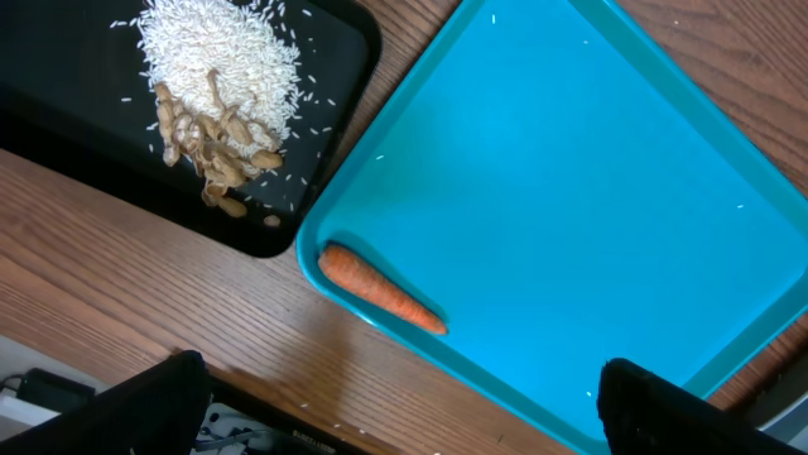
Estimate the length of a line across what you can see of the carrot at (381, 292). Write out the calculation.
Real size: about 12.7 cm
Endpoints: (322, 253), (443, 334)
Size in the image = sqrt((443 - 322)^2 + (334 - 253)^2) = 146 px
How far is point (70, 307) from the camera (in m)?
0.34
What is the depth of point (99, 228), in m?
0.32
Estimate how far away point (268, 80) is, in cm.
29.3
